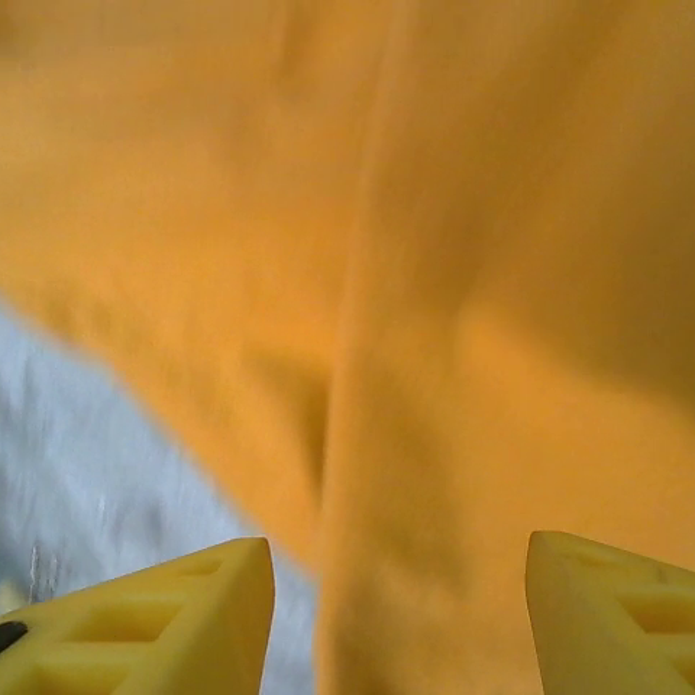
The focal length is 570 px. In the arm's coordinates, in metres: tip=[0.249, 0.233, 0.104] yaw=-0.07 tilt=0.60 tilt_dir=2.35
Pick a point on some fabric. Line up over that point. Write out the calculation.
Fabric: at (468, 275)
Where the gripper would land: (532, 447)
Offset right in the image: about -0.019 m
Offset up in the image: about 0.053 m
Image right, in the arm's axes = (cos(yaw), sin(yaw)) = (cos(-0.07), sin(-0.07)) = (0.998, -0.070)
Image up, in the arm's axes = (-sin(yaw), cos(yaw)) = (0.070, 0.998)
Move = offset right * image right + offset up * image up = -0.019 * (0.998, -0.070) + 0.053 * (0.070, 0.998) = (-0.015, 0.054) m
New position = tip + move = (0.249, 0.233) + (-0.015, 0.054) = (0.234, 0.287) m
Length of the move = sqrt((-0.015)^2 + 0.054^2) = 0.056 m
Lined up already (within 0.02 m)? 0.056 >= 0.02, so no
